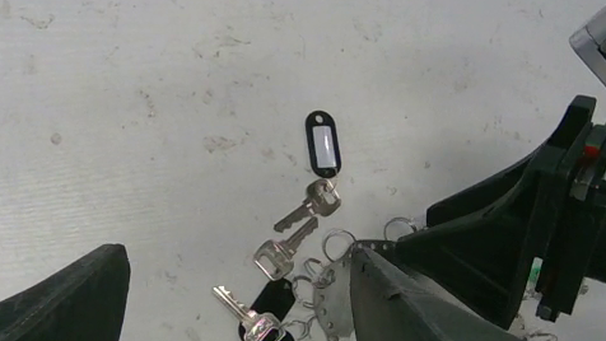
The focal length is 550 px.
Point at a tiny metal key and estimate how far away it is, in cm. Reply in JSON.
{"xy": [273, 257], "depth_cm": 35.8}
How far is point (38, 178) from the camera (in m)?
0.326
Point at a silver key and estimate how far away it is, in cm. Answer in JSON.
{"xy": [265, 332], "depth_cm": 34.3}
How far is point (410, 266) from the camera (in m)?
0.309
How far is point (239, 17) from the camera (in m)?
0.386
